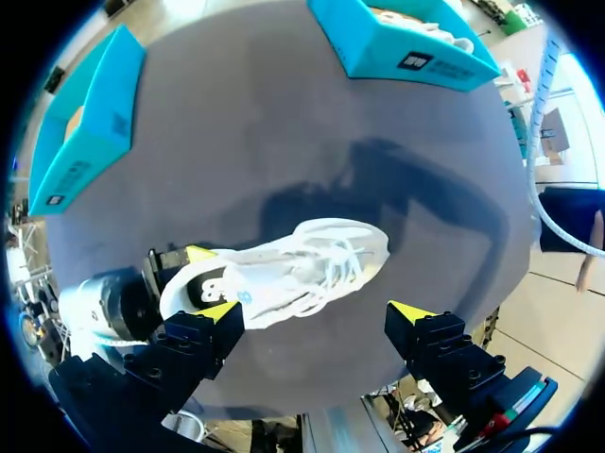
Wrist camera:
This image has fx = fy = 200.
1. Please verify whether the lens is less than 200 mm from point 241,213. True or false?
False
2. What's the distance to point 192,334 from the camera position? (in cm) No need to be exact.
6 cm
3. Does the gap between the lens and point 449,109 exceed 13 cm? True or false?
True
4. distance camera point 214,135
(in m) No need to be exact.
0.24 m
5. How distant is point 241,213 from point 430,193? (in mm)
313 mm
